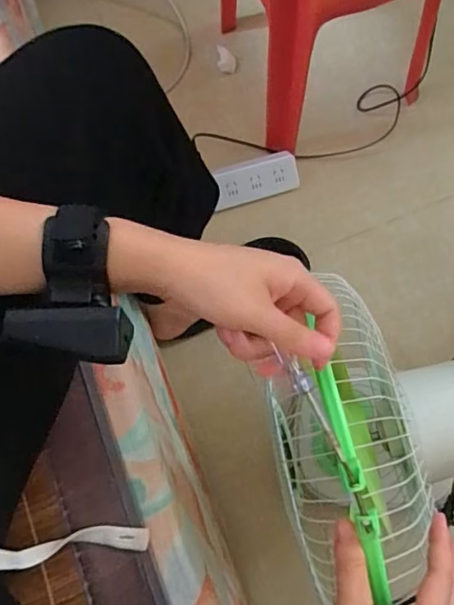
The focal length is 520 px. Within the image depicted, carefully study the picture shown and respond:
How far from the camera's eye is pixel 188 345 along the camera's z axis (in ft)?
2.69

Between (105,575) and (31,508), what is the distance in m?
0.08

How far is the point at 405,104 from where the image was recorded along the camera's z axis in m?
0.92

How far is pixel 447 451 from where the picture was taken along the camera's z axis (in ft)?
1.48

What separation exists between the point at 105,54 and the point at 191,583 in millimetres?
423

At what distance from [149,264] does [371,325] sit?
242 mm

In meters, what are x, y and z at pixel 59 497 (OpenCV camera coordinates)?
(-0.130, 0.152, 0.443)

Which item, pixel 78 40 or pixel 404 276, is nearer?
pixel 78 40

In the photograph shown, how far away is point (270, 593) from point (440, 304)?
18.97 inches

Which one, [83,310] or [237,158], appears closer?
[83,310]

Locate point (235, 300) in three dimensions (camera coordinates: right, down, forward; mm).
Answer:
(6, -2, 315)

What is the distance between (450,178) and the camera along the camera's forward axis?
0.88 meters

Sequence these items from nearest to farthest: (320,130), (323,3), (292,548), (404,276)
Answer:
(323,3)
(292,548)
(404,276)
(320,130)

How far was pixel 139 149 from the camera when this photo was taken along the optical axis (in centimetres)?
49.7

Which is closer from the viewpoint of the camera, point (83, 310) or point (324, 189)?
point (83, 310)

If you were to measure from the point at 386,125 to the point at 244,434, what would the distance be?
0.59m

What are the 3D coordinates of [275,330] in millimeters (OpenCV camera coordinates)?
(30, 16, 318)

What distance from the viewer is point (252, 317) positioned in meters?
0.32

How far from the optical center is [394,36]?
931 mm

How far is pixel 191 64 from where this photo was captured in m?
0.99

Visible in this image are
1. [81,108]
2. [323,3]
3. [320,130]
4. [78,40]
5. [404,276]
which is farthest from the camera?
[320,130]

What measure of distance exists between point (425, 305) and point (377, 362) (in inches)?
15.25

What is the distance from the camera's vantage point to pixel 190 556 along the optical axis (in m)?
0.44
